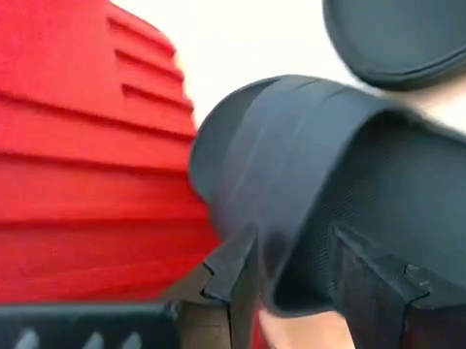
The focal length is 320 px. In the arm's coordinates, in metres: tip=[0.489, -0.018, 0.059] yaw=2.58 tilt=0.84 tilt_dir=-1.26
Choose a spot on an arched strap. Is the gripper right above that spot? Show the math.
Arched strap: pixel (290, 155)
Going straight down, the gripper lands at: (364, 229)
Gap right in the picture: about -0.010 m
Gap up in the picture: about 0.030 m
Picture right, in the arm's axes = (cos(yaw), sin(yaw)) = (cos(2.58), sin(2.58)) = (-0.846, 0.533)
Picture up, in the arm's axes = (-sin(yaw), cos(yaw)) = (-0.533, -0.846)
Move = gap right * picture right + gap up * picture up = -0.010 * (-0.846, 0.533) + 0.030 * (-0.533, -0.846) = (-0.008, -0.031) m
Goal = tip + move = (0.489, -0.018) + (-0.008, -0.031) = (0.481, -0.049) m
Length of the move = sqrt((-0.008)^2 + (-0.031)^2) = 0.032 m
Lined up (within 0.02 m)? 0.032 >= 0.02, so no
